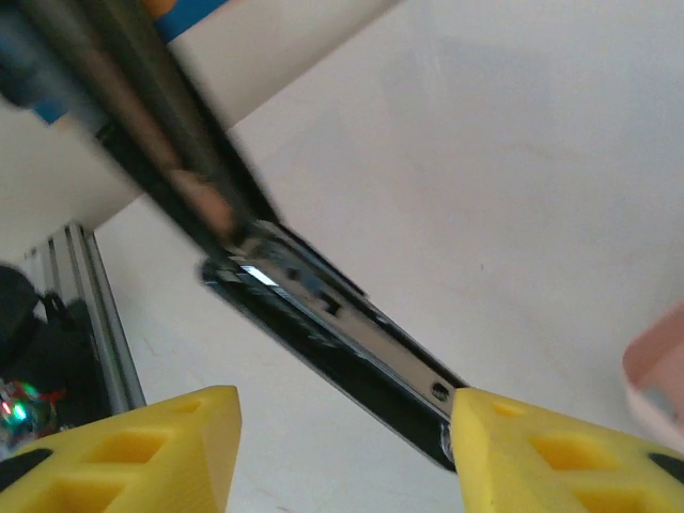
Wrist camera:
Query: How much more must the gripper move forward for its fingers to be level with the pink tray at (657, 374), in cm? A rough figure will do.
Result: 11
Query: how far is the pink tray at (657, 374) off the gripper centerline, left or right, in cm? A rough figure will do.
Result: right by 18
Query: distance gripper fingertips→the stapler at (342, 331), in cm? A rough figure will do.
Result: 4
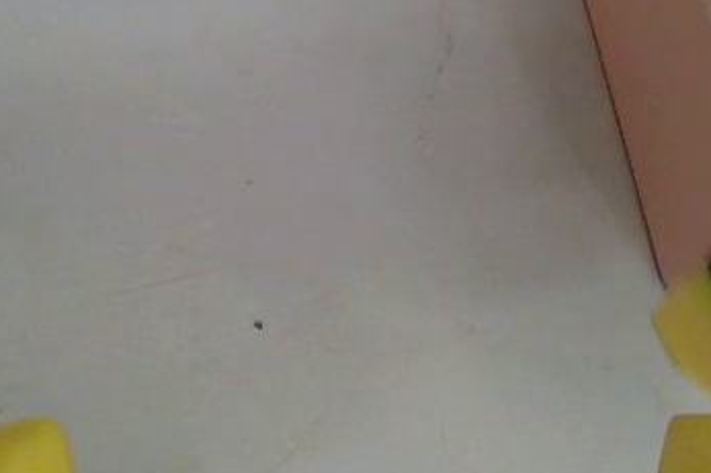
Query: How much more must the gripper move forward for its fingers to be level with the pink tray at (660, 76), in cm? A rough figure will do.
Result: 14
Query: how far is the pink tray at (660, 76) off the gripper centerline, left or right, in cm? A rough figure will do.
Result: right by 8
